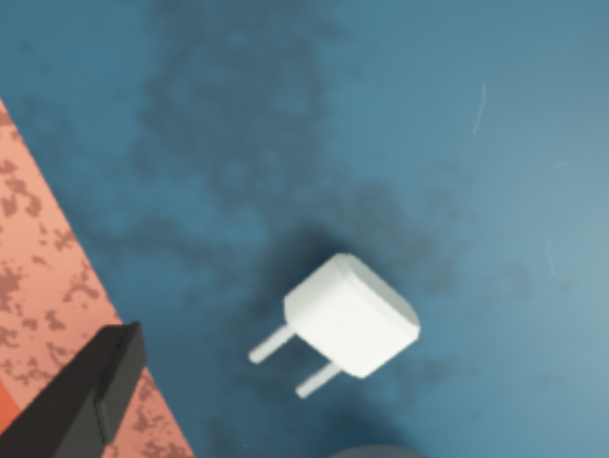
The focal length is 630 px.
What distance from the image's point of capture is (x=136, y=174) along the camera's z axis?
0.17m

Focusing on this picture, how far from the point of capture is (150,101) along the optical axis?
15.8 centimetres

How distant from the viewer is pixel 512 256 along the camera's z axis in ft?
0.58

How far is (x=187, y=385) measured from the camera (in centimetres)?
20.3

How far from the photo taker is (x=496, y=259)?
0.578ft

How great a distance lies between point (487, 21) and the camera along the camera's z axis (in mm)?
144

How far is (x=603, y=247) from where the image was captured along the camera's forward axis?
173 mm

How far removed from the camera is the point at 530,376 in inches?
7.77

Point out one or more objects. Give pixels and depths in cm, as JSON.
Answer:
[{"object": "charger", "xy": [343, 321], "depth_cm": 17.0}]
